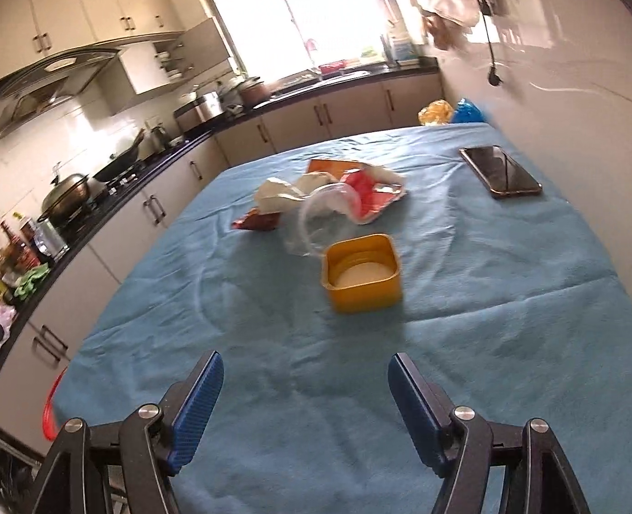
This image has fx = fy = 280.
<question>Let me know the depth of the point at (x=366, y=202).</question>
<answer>Around 34.0cm.</answer>
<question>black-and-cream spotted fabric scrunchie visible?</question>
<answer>Nope.</answer>
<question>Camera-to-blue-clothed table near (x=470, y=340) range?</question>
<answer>Around 17.1cm.</answer>
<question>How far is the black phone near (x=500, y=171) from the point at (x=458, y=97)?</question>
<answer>Around 95.7cm.</answer>
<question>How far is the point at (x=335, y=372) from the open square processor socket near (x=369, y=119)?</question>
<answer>I don't see any open square processor socket in this image.</answer>
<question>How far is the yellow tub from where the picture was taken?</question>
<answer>Around 24.8cm.</answer>
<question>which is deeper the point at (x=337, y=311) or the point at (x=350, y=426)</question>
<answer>The point at (x=337, y=311).</answer>
